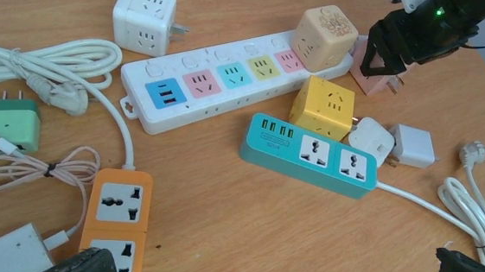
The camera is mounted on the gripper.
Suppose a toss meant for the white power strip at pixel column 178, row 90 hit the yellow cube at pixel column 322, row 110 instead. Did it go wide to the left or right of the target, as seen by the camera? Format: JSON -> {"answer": "right"}
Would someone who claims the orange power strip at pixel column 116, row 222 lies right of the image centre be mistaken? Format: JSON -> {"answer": "yes"}
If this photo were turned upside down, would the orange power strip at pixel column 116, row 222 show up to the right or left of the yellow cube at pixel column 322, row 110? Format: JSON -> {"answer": "right"}
